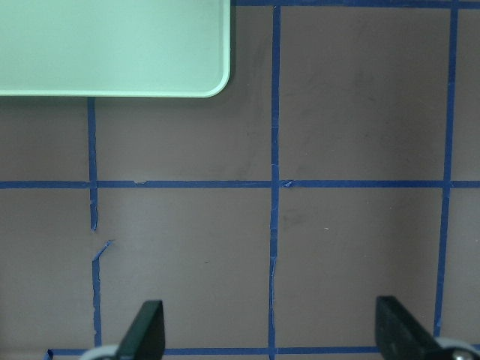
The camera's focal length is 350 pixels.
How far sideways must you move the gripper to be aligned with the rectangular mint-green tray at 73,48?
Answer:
8.9 inches to the left
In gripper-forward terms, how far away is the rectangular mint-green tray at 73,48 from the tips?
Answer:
11.7 inches
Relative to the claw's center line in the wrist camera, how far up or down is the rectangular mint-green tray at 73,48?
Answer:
7.7 inches up
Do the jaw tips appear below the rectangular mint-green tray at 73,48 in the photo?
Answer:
yes
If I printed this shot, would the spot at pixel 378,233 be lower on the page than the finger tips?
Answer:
no
